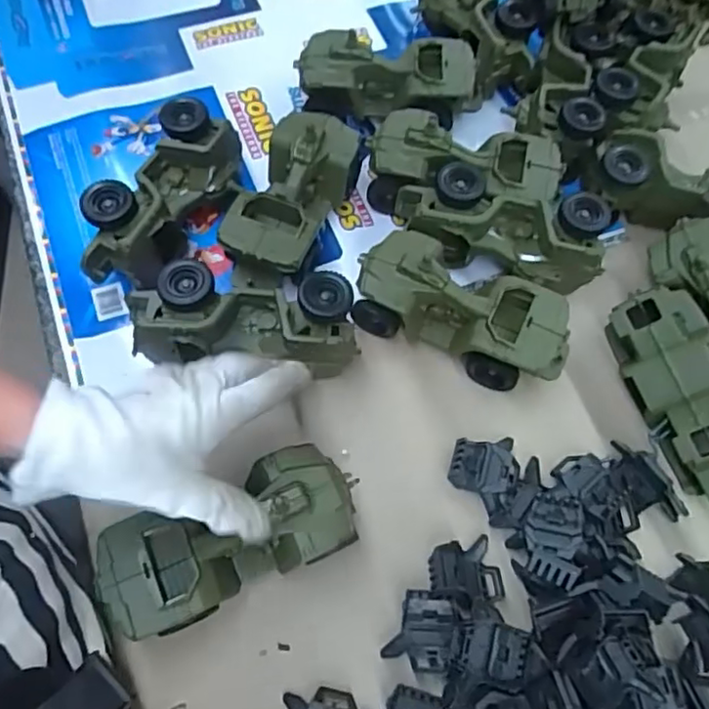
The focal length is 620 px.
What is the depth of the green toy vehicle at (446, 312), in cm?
54.7
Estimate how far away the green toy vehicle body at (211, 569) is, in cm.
45.2
